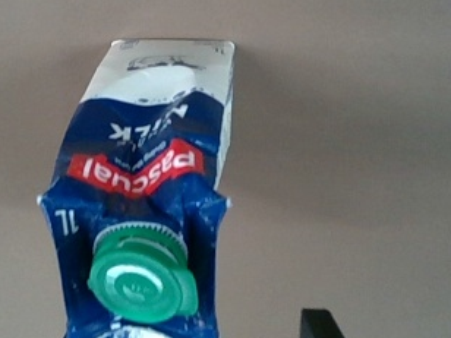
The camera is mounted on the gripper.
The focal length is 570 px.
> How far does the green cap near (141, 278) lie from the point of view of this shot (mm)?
170 millimeters.
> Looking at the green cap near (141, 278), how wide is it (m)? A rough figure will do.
0.03 meters.
